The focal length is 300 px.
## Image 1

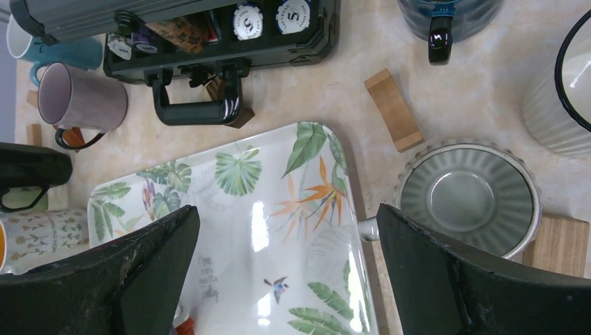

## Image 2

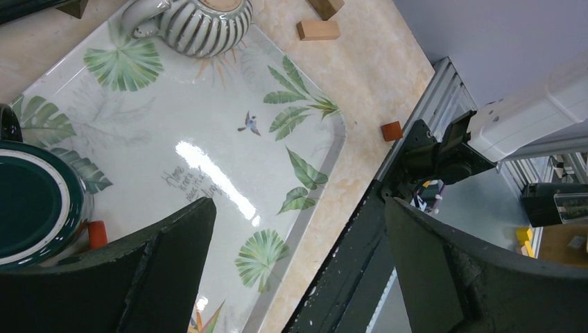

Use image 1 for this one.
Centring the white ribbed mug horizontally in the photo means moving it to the left.
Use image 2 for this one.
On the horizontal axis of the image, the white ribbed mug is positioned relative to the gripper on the left.
